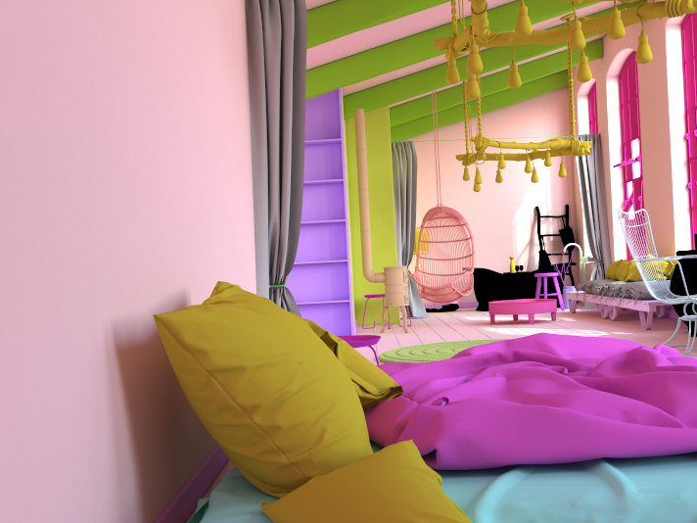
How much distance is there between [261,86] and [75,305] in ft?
12.3

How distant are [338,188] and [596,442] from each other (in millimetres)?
8025

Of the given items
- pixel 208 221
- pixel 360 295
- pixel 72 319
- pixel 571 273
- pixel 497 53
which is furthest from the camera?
pixel 571 273

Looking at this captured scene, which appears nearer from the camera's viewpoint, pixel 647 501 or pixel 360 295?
pixel 647 501

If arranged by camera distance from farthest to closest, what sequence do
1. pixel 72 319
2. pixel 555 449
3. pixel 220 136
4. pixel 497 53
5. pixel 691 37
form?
pixel 497 53 → pixel 691 37 → pixel 220 136 → pixel 555 449 → pixel 72 319

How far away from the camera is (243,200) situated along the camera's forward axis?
5.03m

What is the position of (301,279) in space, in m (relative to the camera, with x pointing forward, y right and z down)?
(10.37, -0.57, 0.22)

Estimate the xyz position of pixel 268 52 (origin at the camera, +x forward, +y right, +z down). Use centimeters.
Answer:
(558, -51, -134)

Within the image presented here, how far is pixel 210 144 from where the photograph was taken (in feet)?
13.2

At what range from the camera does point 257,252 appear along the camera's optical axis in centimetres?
545

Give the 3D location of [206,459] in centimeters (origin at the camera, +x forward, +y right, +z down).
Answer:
(347, -57, 80)

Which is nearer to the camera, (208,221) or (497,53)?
(208,221)

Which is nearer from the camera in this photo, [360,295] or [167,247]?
[167,247]

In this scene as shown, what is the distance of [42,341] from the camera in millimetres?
1797

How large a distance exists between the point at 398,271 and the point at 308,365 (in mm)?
8316

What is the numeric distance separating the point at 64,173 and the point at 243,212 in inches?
118

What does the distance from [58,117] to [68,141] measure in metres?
0.08

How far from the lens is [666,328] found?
9465 millimetres

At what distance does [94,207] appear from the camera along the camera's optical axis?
2.20 metres

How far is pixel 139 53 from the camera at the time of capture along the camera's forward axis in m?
2.77

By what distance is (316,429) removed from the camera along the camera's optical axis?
2386mm

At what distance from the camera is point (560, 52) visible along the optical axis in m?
13.3

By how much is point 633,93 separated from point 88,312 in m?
11.8
